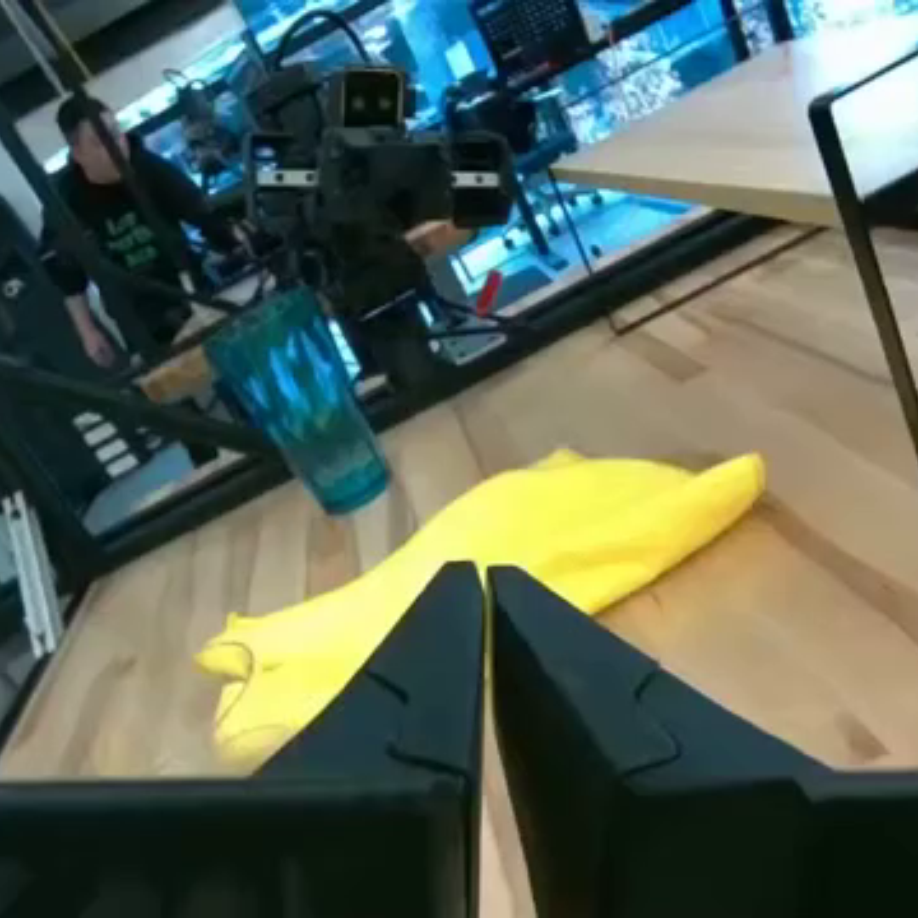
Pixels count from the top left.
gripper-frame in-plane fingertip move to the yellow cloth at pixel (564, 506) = 66 mm right; 130 mm down
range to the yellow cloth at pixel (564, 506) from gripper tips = 353 mm
